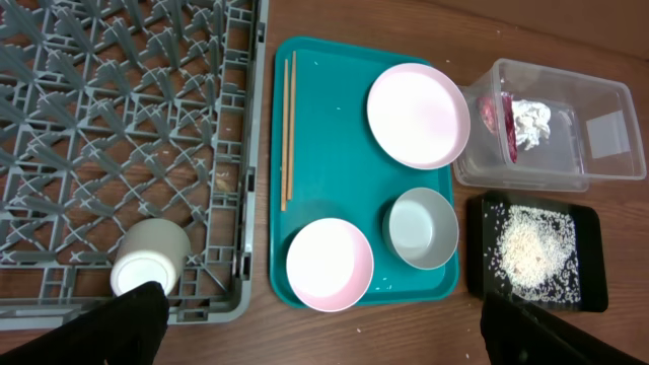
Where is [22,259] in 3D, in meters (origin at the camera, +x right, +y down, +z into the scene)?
(-0.332, 0.083, 0.357)

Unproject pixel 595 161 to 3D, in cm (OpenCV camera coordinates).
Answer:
(53.5, -4.3, 64.6)

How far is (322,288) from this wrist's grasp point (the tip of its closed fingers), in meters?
0.370

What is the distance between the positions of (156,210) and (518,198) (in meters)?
0.590

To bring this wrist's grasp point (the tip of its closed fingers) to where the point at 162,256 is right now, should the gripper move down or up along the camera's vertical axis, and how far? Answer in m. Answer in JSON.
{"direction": "down", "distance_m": 0.037}

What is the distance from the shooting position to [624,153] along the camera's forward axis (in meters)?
0.601

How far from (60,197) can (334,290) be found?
1.159ft

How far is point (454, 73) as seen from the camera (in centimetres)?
63.1

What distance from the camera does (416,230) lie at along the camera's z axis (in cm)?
52.9

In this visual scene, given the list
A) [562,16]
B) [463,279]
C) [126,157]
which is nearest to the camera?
[126,157]

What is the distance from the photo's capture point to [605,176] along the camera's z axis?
548mm

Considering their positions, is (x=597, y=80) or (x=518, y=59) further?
(x=518, y=59)

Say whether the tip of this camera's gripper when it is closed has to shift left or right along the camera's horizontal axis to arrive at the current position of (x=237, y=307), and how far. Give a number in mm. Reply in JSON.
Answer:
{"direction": "left", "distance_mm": 90}

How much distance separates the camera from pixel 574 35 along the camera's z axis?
2.517 ft

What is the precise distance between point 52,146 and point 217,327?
0.994ft

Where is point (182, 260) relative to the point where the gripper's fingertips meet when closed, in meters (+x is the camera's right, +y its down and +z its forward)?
(-0.153, 0.049, 0.256)

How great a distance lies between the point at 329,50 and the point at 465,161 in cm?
30.6

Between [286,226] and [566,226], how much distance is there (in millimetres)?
547

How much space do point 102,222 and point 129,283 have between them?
133mm

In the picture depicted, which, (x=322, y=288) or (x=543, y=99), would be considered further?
(x=543, y=99)

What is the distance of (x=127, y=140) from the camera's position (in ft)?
1.396

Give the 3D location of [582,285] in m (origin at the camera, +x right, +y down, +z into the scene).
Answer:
(0.479, 0.191, 0.608)

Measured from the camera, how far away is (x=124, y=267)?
1.004 ft

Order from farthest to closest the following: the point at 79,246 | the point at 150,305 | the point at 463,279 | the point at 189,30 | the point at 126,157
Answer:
the point at 463,279 → the point at 189,30 → the point at 126,157 → the point at 79,246 → the point at 150,305

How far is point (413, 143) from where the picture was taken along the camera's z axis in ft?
1.829

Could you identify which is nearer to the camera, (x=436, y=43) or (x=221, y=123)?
(x=221, y=123)

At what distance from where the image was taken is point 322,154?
0.512m
